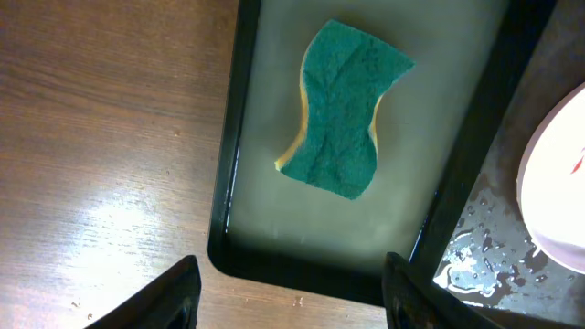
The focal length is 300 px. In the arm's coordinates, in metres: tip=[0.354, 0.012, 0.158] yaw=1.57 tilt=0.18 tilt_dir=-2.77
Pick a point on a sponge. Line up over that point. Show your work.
Sponge: at (352, 67)
Where the gripper would land: (304, 159)
Offset right in the image ≈ 0.031 m
Offset up in the image ≈ 0.066 m
Image right, in the arm's axes = (cos(yaw), sin(yaw)) = (cos(1.57), sin(1.57)) = (0.001, 1.000)
Image up, in the arm's axes = (-sin(yaw), cos(yaw)) = (-1.000, 0.001)
Move = offset right · image right + offset up · image up = 0.031 · (0.001, 1.000) + 0.066 · (-1.000, 0.001) = (-0.066, 0.031) m
Goal = tip + move = (0.354, 0.012) + (-0.066, 0.031) = (0.288, 0.043) m
Distance to move = √((-0.066)² + 0.031²) = 0.073 m
Lined up before the move (within 0.02 m)? 0.073 ≥ 0.02, so no
